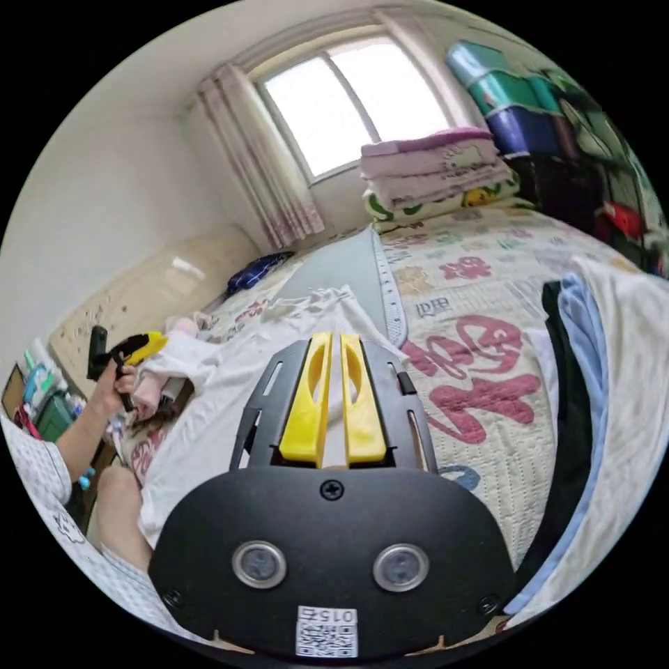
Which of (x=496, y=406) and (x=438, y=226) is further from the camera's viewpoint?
(x=438, y=226)

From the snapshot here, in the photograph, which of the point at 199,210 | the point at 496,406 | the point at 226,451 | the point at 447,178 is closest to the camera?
the point at 496,406

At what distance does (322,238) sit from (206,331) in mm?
1554

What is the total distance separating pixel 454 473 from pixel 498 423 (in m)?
0.085

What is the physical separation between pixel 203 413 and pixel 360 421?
20.22 inches

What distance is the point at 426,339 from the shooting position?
345mm

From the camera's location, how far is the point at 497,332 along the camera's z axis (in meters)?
0.274

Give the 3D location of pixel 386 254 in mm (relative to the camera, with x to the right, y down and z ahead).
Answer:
(230, -363, 784)

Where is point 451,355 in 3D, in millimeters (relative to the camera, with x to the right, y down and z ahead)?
(201, 28, 298)

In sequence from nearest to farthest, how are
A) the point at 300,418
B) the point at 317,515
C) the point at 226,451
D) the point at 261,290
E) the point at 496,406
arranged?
the point at 317,515 < the point at 300,418 < the point at 496,406 < the point at 226,451 < the point at 261,290

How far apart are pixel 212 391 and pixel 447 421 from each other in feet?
1.806

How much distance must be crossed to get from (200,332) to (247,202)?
168.3 cm

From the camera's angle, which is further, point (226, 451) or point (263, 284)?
point (263, 284)

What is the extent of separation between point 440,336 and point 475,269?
0.288m

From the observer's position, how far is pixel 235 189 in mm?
1629

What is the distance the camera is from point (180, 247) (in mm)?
1352

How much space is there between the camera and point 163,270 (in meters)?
1.189

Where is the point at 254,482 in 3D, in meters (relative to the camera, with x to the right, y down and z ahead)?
(-0.022, 0.041, 0.044)

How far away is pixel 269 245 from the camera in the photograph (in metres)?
1.982

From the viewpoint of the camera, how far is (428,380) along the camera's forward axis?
0.284 m

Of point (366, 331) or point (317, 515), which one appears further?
point (366, 331)

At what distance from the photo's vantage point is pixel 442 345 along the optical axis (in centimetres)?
32.0

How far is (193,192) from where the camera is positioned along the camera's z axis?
145.5 centimetres
